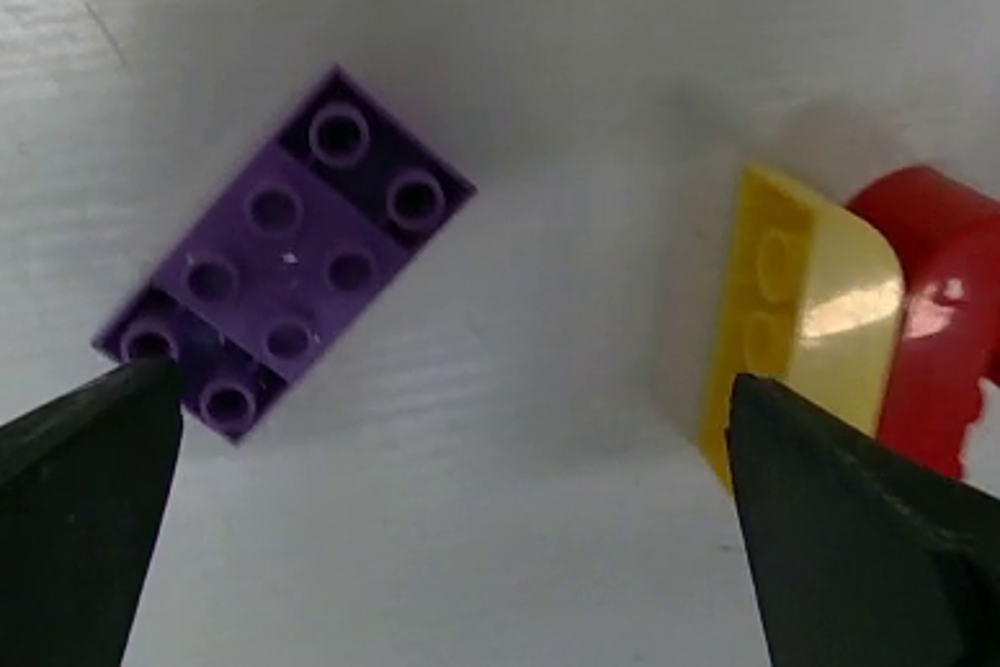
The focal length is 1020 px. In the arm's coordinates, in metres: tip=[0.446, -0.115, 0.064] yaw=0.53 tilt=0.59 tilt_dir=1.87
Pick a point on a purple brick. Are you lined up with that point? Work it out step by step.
Purple brick: pixel (284, 253)
Going straight down, the gripper lands at: (421, 289)
Offset right in the image ≈ -0.024 m
Offset up in the image ≈ 0.014 m
Image right, in the arm's axes = (cos(yaw), sin(yaw)) = (cos(0.53), sin(0.53)) = (0.863, 0.506)
Image up, in the arm's axes = (-sin(yaw), cos(yaw)) = (-0.506, 0.863)
Move = offset right × image right + offset up × image up = -0.024 × (0.863, 0.506) + 0.014 × (-0.506, 0.863) = (-0.028, 0.000) m
New position = tip + move = (0.446, -0.115) + (-0.028, 0.000) = (0.418, -0.115) m
Distance to move = √((-0.028)² + 0.000²) = 0.028 m
Lined up (within 0.02 m)? 0.028 ≥ 0.02, so no
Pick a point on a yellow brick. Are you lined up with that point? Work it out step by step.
Yellow brick: pixel (800, 310)
Going straight down, the gripper lands at: (421, 289)
Offset right in the image ≈ 0.063 m
Offset up in the image ≈ 0.004 m
Image right, in the arm's axes = (cos(yaw), sin(yaw)) = (cos(0.53), sin(0.53)) = (0.863, 0.506)
Image up, in the arm's axes = (-sin(yaw), cos(yaw)) = (-0.506, 0.863)
Move = offset right × image right + offset up × image up = 0.063 × (0.863, 0.506) + 0.004 × (-0.506, 0.863) = (0.052, 0.035) m
New position = tip + move = (0.446, -0.115) + (0.052, 0.035) = (0.498, -0.080) m
Distance to move = √(0.052² + 0.035²) = 0.063 m
Lined up (within 0.02 m)? 0.063 ≥ 0.02, so no
